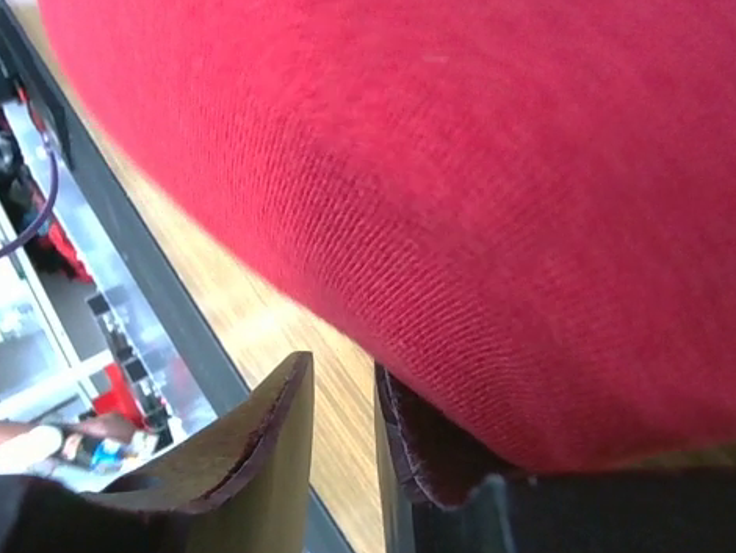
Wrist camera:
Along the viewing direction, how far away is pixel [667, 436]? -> About 0.084 metres from the camera.
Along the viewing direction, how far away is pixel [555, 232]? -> About 0.077 metres from the camera.
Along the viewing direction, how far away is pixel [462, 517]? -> About 0.033 metres from the camera.
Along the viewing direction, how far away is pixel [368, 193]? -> About 0.086 metres from the camera.
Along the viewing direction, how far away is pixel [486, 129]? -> About 0.079 metres from the camera.
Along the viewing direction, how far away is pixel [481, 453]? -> About 0.086 metres from the camera.
